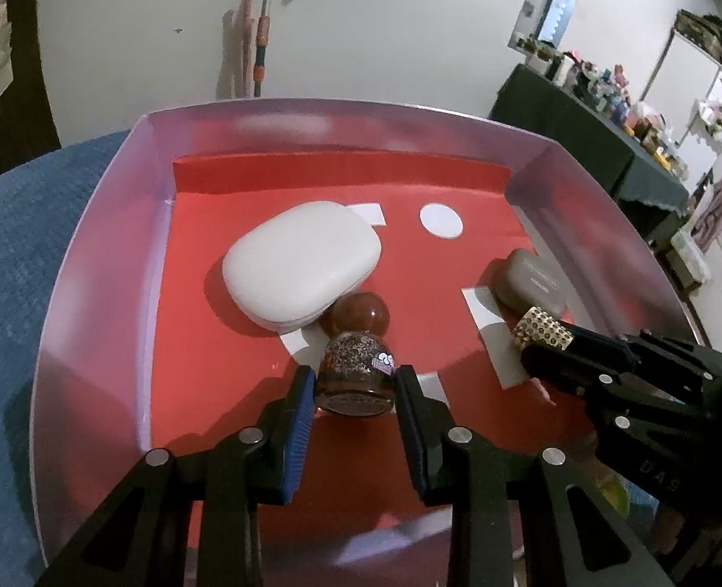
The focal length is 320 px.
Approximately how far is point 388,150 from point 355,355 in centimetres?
14.7

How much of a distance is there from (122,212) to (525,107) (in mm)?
1430

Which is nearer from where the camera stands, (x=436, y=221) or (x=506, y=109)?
(x=436, y=221)

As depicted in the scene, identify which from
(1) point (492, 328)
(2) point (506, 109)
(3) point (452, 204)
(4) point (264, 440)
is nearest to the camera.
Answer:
(4) point (264, 440)

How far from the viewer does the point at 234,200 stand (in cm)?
18.4

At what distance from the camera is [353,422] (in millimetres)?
127

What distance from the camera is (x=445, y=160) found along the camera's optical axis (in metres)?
0.213

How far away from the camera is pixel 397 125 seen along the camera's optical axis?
0.184 m

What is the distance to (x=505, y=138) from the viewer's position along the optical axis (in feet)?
0.684

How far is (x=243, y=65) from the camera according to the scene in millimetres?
753

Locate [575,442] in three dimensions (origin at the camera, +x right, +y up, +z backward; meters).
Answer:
(0.122, -0.084, -0.134)

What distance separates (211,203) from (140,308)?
8.5cm

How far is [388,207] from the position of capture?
0.211 metres

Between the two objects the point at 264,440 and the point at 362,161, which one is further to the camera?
the point at 362,161

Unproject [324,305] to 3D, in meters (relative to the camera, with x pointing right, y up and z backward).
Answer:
(-0.016, -0.005, -0.138)

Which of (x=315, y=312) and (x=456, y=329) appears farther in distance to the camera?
(x=456, y=329)

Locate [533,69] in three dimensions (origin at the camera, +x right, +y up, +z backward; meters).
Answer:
(0.759, 0.973, -0.963)

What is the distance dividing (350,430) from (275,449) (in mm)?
59

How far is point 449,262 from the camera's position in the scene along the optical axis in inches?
7.66

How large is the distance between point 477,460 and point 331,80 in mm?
1169

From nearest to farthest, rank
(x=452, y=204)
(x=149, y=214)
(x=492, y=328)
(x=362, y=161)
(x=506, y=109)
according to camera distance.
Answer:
(x=149, y=214)
(x=492, y=328)
(x=362, y=161)
(x=452, y=204)
(x=506, y=109)

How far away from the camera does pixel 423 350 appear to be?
0.510 feet

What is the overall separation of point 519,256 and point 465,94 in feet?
4.164
